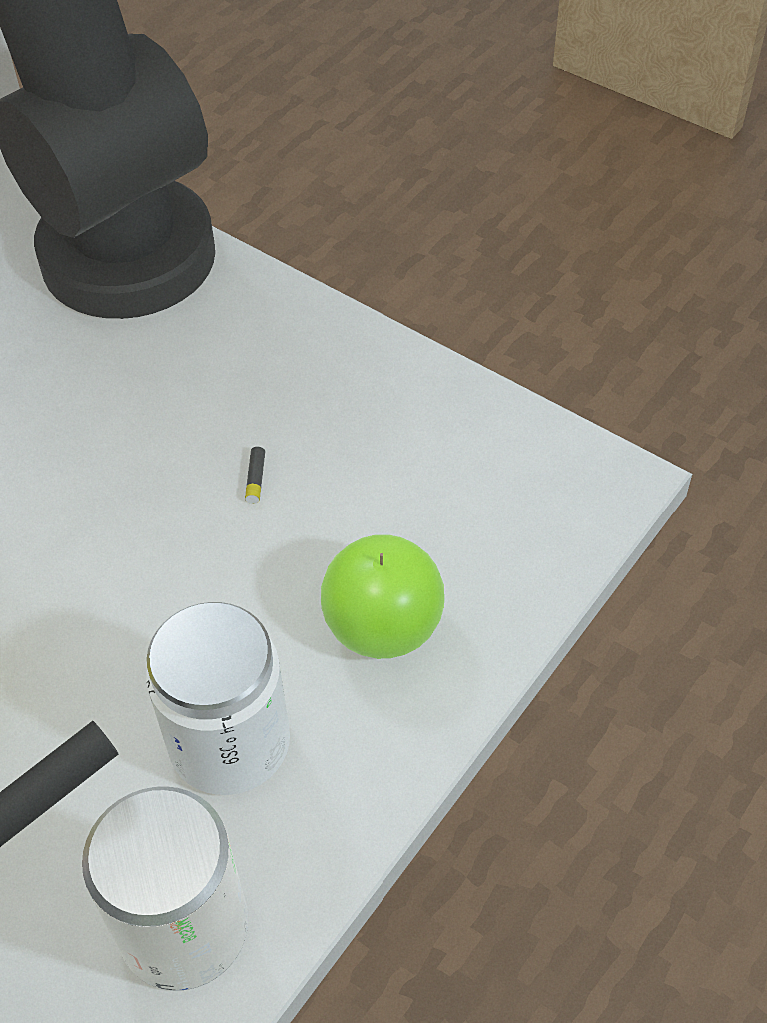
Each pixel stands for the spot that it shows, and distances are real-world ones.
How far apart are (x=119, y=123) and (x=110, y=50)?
0.049 metres

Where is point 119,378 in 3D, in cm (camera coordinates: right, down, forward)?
(-20.0, -10.1, 102.0)

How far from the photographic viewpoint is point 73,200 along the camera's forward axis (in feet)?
3.119

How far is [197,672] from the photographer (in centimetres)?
74.1

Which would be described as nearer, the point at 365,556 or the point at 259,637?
the point at 259,637

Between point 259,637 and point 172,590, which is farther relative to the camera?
point 172,590

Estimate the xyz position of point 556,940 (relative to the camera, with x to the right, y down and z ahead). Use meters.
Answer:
(0.175, 0.434, 1.363)

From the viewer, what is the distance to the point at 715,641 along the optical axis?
1.568 m

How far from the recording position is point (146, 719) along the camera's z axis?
847mm

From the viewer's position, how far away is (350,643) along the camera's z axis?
2.745 ft

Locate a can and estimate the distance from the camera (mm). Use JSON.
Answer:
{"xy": [167, 887], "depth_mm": 668}

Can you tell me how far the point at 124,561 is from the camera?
3.015ft

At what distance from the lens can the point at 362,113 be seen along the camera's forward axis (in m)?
2.162

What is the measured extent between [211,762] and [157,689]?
0.064 meters

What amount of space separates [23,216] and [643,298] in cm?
102.4

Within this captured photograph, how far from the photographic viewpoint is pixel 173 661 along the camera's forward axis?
2.447 ft

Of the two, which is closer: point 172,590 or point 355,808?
point 355,808

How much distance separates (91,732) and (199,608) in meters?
0.111

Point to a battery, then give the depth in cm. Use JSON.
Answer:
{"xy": [255, 475], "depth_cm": 94.9}
